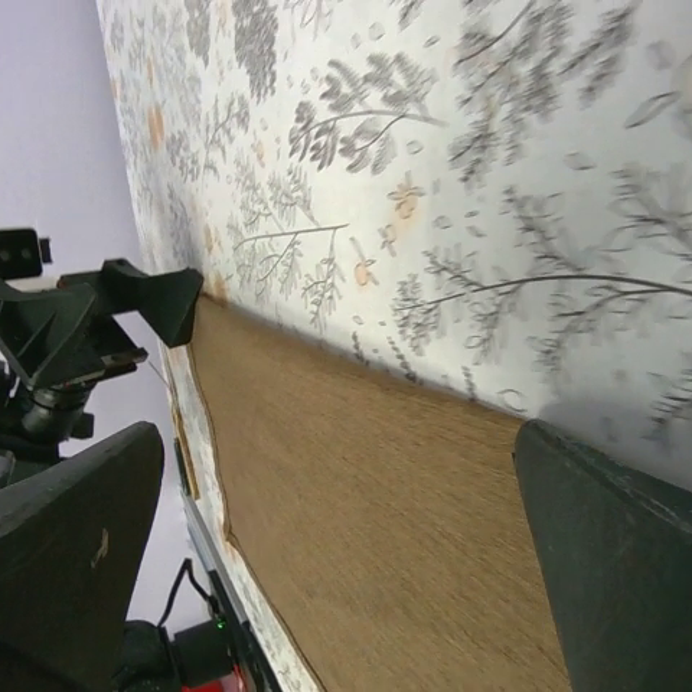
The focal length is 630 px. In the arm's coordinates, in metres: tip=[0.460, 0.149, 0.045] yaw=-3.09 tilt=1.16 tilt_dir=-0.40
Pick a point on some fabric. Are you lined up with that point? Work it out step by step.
Fabric: pixel (586, 205)
Going straight down, the gripper lands at: (485, 389)
Error right in the picture ≈ 0.025 m
Error up in the picture ≈ 0.055 m
Picture right, in the arm's axes = (cos(yaw), sin(yaw)) = (cos(-3.09), sin(-3.09)) = (-0.999, -0.052)
Picture up, in the arm's axes = (-sin(yaw), cos(yaw)) = (0.052, -0.999)
Move = error right · picture right + error up · picture up = 0.025 · (-0.999, -0.052) + 0.055 · (0.052, -0.999) = (-0.022, -0.056) m
Target = tip + move = (0.460, 0.149) + (-0.022, -0.056) = (0.438, 0.093) m
Distance to move = √((-0.022)² + (-0.056)²) = 0.060 m
Lined up (within 0.02 m)? 0.060 ≥ 0.02, so no
